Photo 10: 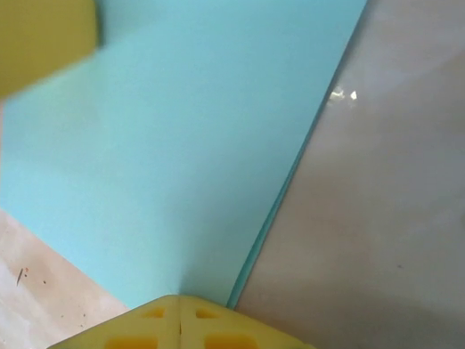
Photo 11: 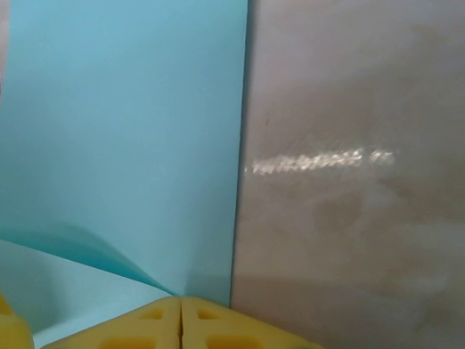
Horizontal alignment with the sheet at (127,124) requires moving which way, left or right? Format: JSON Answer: {"result": "left"}
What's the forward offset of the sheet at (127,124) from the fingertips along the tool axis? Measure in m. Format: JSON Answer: {"result_m": 0.028}
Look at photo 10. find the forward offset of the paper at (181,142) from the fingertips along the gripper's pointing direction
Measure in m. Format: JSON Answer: {"result_m": 0.009}
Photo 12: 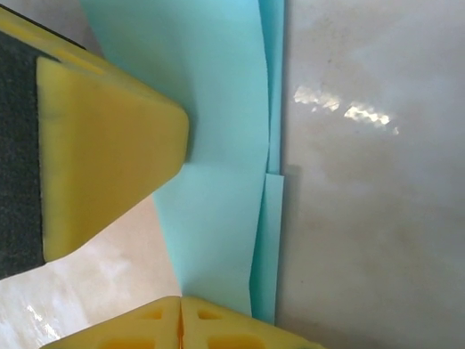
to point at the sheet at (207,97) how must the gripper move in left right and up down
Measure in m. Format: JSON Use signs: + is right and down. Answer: {"right_m": 0.005, "down_m": -0.054}
